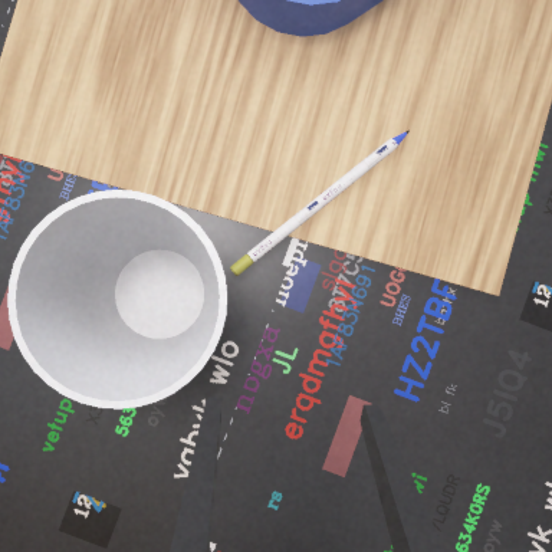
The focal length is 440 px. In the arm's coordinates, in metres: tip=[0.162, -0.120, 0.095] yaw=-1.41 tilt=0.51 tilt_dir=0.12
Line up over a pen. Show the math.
Pen: pixel (316, 204)
Where the gripper would land: (253, 325)
Error right in the image ≈ 0.036 m
Error up in the image ≈ 0.075 m
Image right, in the arm's axes = (cos(yaw), sin(yaw)) = (cos(-1.41), sin(-1.41)) = (0.160, -0.987)
Image up, in the arm's axes = (-sin(yaw), cos(yaw)) = (0.987, 0.160)
Move = error right × image right + error up × image up = 0.036 × (0.160, -0.987) + 0.075 × (0.987, 0.160) = (0.080, -0.024) m
New position = tip + move = (0.162, -0.120) + (0.080, -0.024) = (0.242, -0.144) m
Length of the move = √(0.080² + (-0.024)²) = 0.084 m
Lined up before moving (within 0.02 m)? 0.084 ≥ 0.02, so no
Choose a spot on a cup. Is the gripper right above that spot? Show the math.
Cup: pixel (117, 299)
Where the gripper would land: (253, 325)
Error right in the image ≈ -0.084 m
Error up in the image ≈ 0.013 m
Image right, in the arm's axes = (cos(yaw), sin(yaw)) = (cos(-1.41), sin(-1.41)) = (0.160, -0.987)
Image up, in the arm's axes = (-sin(yaw), cos(yaw)) = (0.987, 0.160)
Move = error right × image right + error up × image up = -0.084 × (0.160, -0.987) + 0.013 × (0.987, 0.160) = (-0.001, 0.085) m
New position = tip + move = (0.162, -0.120) + (-0.001, 0.085) = (0.161, -0.035) m
Length of the move = √((-0.001)² + 0.085²) = 0.085 m
Lined up (within 0.02 m)? 0.085 ≥ 0.02, so no
